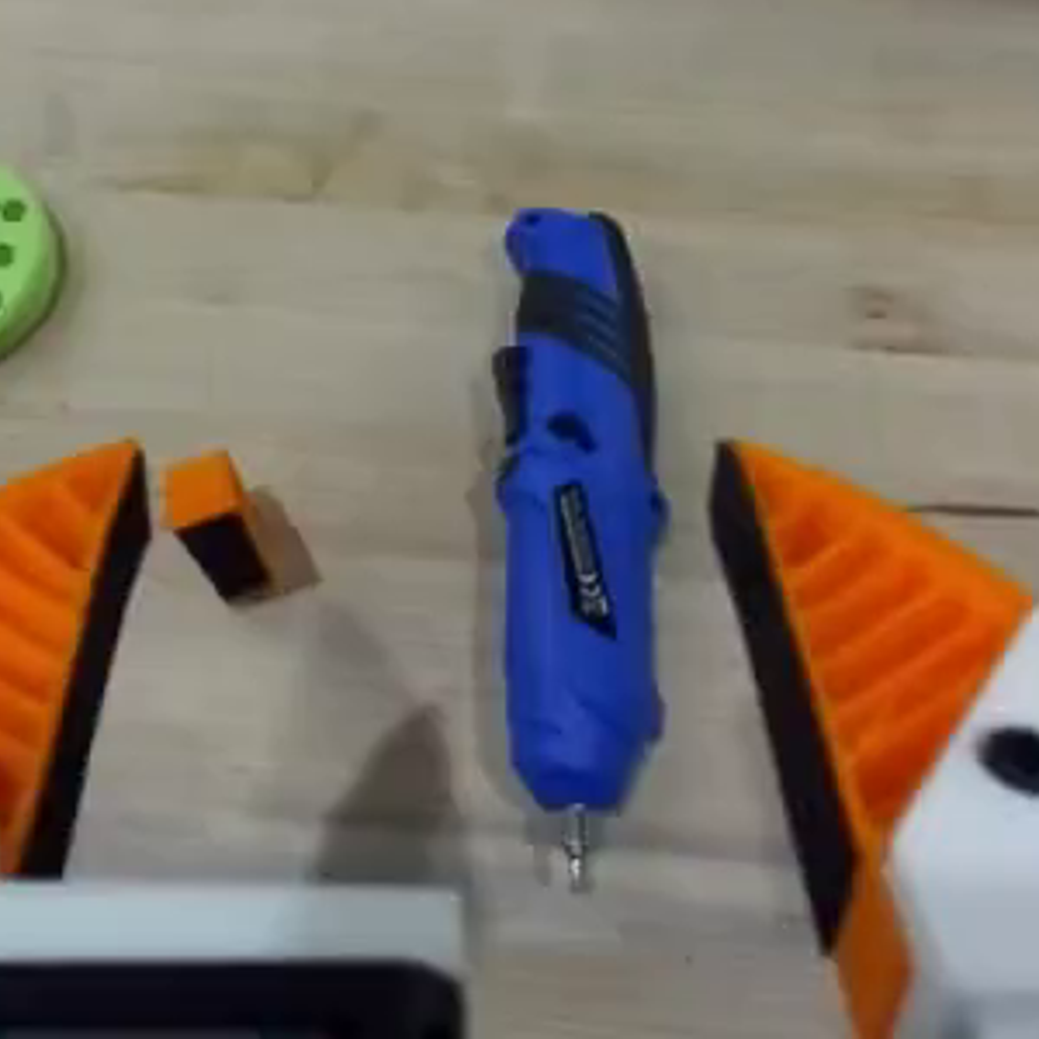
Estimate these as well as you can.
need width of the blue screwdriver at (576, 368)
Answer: 1.8 in
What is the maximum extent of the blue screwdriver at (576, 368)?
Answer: 8.0 in
